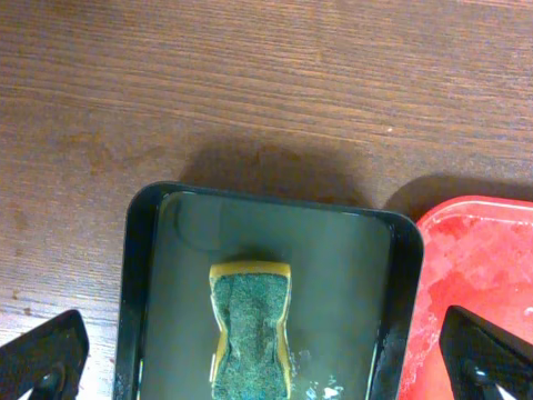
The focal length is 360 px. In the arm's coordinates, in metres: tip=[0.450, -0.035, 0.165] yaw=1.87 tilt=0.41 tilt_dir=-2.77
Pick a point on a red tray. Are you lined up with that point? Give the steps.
Red tray: pixel (523, 259)
Going straight down, the gripper lands at: (272, 235)
Error right in the image ≈ 0.186 m
Error up in the image ≈ -0.015 m
Image right, in the arm's axes = (cos(yaw), sin(yaw)) = (cos(1.87), sin(1.87)) = (-0.295, 0.956)
Image up, in the arm's axes = (-sin(yaw), cos(yaw)) = (-0.956, -0.295)
Move = error right × image right + error up × image up = 0.186 × (-0.295, 0.956) + (-0.015) × (-0.956, -0.295) = (-0.041, 0.182) m
Goal = tip + move = (0.450, -0.035) + (-0.041, 0.182) = (0.409, 0.147) m
Distance to move = √((-0.041)² + 0.182²) = 0.187 m
Lined up (within 0.02 m)? 0.187 ≥ 0.02, so no
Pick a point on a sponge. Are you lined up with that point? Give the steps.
Sponge: pixel (249, 282)
Going straight down, the gripper lands at: (272, 235)
Error right in the image ≈ -0.015 m
Error up in the image ≈ -0.027 m
Image right, in the arm's axes = (cos(yaw), sin(yaw)) = (cos(1.87), sin(1.87)) = (-0.295, 0.956)
Image up, in the arm's axes = (-sin(yaw), cos(yaw)) = (-0.956, -0.295)
Move = error right × image right + error up × image up = -0.015 × (-0.295, 0.956) + (-0.027) × (-0.956, -0.295) = (0.030, -0.006) m
Goal = tip + move = (0.450, -0.035) + (0.030, -0.006) = (0.480, -0.041) m
Distance to move = √(0.030² + (-0.006)²) = 0.031 m
Lined up (within 0.02 m)? 0.031 ≥ 0.02, so no
